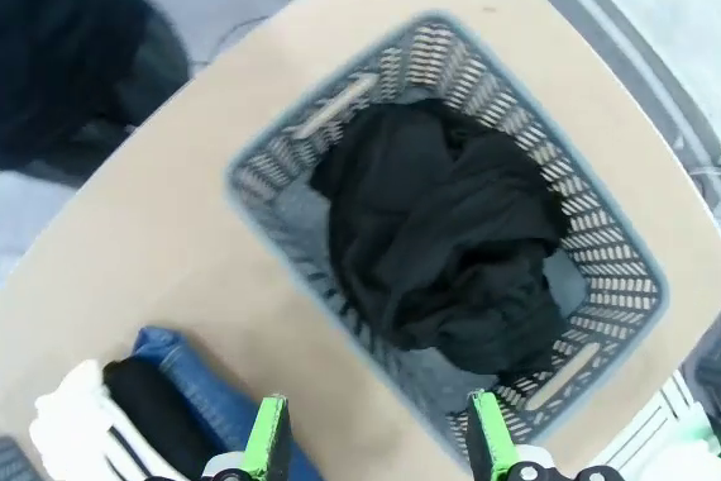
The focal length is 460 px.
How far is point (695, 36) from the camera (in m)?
1.085
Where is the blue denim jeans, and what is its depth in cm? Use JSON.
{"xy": [224, 410], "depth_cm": 36.6}
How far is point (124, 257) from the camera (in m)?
0.423
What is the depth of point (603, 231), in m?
0.349
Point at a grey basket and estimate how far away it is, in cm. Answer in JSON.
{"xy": [612, 296], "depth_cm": 39.3}
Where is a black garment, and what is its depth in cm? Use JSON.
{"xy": [447, 218], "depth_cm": 29.9}
